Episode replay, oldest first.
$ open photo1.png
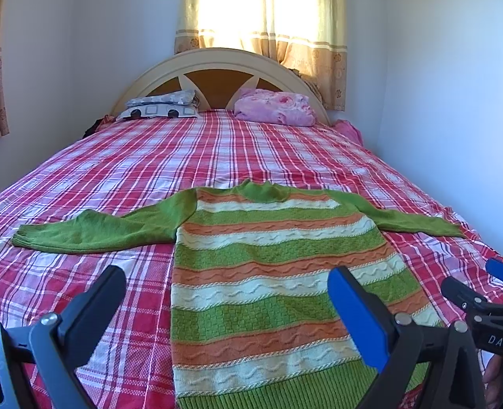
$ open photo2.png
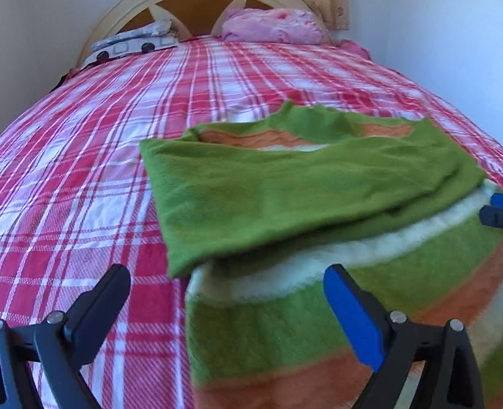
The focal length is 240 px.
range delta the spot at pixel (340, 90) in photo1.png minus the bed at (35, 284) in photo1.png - 1610 mm.
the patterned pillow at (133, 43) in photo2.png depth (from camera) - 1008 mm.
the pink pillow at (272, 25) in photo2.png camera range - 1038 mm.
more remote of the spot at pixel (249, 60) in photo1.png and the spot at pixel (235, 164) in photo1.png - The spot at pixel (249, 60) in photo1.png.
